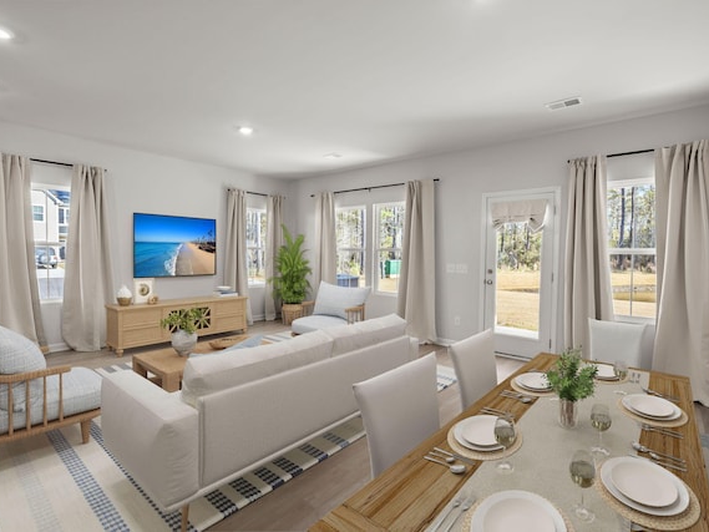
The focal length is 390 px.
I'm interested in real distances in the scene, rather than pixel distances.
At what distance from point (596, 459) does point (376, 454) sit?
77cm

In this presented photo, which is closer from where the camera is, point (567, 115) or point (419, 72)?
point (419, 72)

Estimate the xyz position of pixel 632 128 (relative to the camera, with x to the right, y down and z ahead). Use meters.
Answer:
(2.82, -1.39, 3.88)

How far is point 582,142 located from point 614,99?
775 millimetres

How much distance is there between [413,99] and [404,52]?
83 centimetres

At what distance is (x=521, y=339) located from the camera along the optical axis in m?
4.73

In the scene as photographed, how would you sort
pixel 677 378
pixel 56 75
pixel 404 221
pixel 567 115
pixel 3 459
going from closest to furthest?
1. pixel 677 378
2. pixel 3 459
3. pixel 56 75
4. pixel 567 115
5. pixel 404 221

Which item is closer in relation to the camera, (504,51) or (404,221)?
(504,51)

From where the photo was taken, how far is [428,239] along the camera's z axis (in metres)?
5.42

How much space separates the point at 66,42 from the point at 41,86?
1.02m

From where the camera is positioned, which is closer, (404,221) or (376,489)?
(376,489)

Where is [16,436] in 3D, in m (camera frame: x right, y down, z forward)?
(-1.96, 0.99, 2.30)

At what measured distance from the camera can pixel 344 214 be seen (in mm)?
6767

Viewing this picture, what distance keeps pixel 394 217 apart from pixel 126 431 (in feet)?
15.7

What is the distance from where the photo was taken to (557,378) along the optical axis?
4.93 ft

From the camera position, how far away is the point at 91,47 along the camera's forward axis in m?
2.74

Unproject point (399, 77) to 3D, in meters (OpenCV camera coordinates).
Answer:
(0.36, -1.52, 3.14)

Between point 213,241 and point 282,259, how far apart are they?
116 cm

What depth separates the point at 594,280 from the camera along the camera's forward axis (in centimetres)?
405

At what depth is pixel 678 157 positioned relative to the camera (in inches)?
139

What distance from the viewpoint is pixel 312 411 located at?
2.42 metres

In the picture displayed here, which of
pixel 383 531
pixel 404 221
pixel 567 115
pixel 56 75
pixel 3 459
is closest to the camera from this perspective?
pixel 383 531

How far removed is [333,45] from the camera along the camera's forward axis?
2672mm
